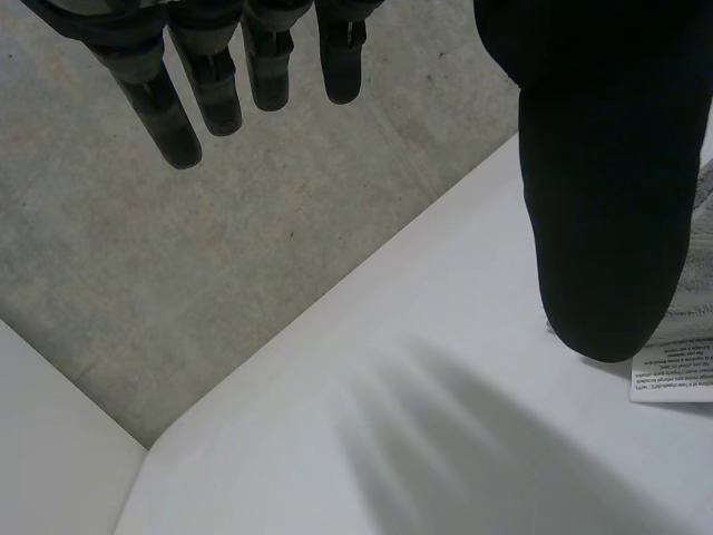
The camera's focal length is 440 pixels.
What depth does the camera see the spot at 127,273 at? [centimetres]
59.6 cm
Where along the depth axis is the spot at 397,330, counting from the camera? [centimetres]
40.1 cm
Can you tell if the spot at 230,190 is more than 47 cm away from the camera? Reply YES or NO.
YES
